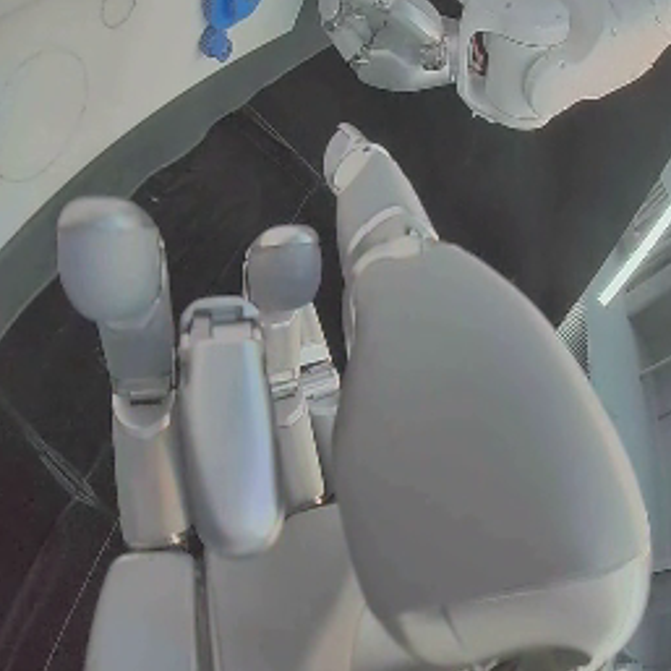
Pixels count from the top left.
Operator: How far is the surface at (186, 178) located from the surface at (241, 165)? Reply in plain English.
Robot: A straight line from the surface at (186, 178) to the surface at (241, 165) would be 0.132 m long.
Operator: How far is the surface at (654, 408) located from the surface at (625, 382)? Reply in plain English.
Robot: A straight line from the surface at (654, 408) to the surface at (625, 382) would be 0.516 m long.
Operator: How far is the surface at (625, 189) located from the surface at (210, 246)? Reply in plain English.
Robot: A straight line from the surface at (625, 189) to the surface at (210, 246) would be 1.330 m long.
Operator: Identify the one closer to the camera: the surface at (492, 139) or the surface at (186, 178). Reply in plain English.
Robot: Comparing how far the surface at (492, 139) and the surface at (186, 178) are from the camera, the nearer is the surface at (186, 178).
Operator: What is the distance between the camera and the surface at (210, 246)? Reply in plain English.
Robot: The surface at (210, 246) lies at roughly 0.727 m from the camera.
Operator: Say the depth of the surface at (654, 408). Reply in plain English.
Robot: The estimated depth of the surface at (654, 408) from the camera is 1.938 m.
